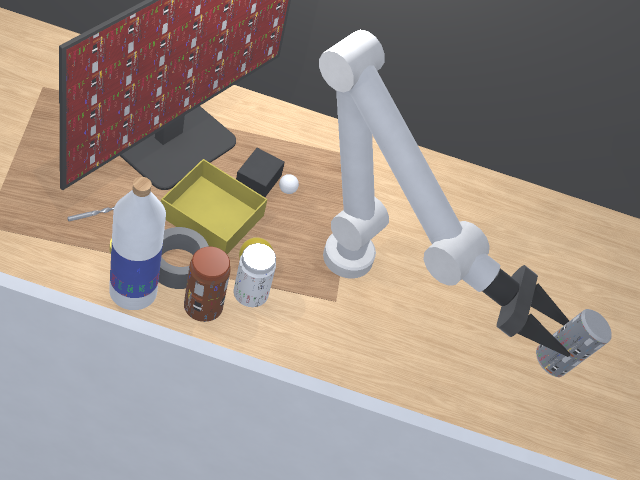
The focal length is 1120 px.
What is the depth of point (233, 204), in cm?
224.0
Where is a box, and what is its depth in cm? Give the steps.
Location: (260, 172)
Opposite edges: (246, 161), (276, 181)
Apparent size = sqrt((276 - 246)^2 + (181 - 161)^2) = 36 px
Actual size ≈ 7.2 cm
Distance = focal length * actual size / apparent size = 1120 * 7.2 / 36 = 224.0 cm
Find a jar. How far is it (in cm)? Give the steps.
Location: (255, 275)
Opposite edges: (238, 271), (272, 279)
Apparent size = sqrt((272 - 238)^2 + (279 - 271)^2) = 35 px
Actual size ≈ 6.3 cm
Distance = focal length * actual size / apparent size = 1120 * 6.3 / 35 = 201.6 cm
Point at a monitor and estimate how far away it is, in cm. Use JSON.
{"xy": [159, 84], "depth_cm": 210.6}
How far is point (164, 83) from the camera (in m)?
2.117
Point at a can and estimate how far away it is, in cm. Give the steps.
Location: (575, 342)
Opposite edges: (542, 366), (605, 319)
Apparent size = sqrt((605 - 542)^2 + (366 - 319)^2) = 79 px
Actual size ≈ 13.3 cm
Distance = focal length * actual size / apparent size = 1120 * 13.3 / 79 = 188.6 cm
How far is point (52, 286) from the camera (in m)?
2.055
